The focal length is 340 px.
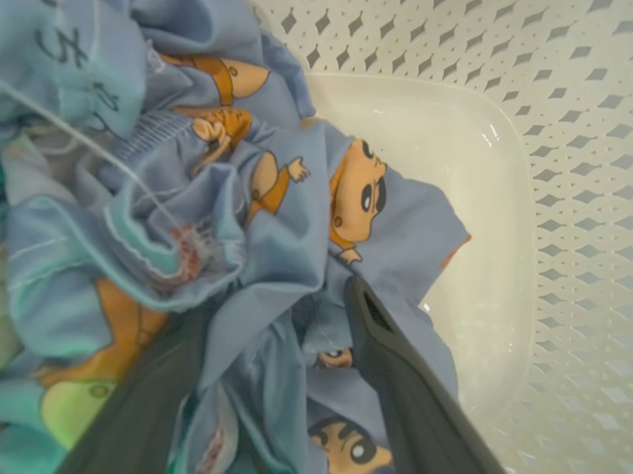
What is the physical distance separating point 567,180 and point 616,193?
0.061 feet

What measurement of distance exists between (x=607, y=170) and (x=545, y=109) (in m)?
0.033

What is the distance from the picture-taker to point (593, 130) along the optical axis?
0.129 m

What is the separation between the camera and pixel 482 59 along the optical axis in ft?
0.474

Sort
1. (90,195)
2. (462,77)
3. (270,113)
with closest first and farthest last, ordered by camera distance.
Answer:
(90,195), (270,113), (462,77)

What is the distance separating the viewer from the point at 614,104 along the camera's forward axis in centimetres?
12.0

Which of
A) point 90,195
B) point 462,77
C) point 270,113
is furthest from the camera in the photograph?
point 462,77

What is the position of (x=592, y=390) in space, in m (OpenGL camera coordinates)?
(0.114, -0.063, -0.144)

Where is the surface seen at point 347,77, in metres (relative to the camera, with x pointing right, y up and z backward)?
(0.015, 0.077, -0.161)

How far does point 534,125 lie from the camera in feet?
0.486

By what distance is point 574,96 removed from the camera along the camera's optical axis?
0.130 metres

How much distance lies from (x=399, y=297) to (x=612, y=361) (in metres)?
0.097

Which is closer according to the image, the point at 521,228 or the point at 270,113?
the point at 270,113

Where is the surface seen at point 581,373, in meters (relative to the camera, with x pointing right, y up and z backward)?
(0.113, -0.059, -0.149)

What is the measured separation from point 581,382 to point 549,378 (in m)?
0.013

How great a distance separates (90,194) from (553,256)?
182 mm

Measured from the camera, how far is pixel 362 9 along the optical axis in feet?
0.408

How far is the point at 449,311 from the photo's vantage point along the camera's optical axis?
18.8 centimetres

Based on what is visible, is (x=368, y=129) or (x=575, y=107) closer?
(x=575, y=107)

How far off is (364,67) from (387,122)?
3.0 cm

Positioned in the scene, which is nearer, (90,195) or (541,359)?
(90,195)

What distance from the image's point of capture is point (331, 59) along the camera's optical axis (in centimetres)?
15.0

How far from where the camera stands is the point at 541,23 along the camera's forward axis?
0.395 feet
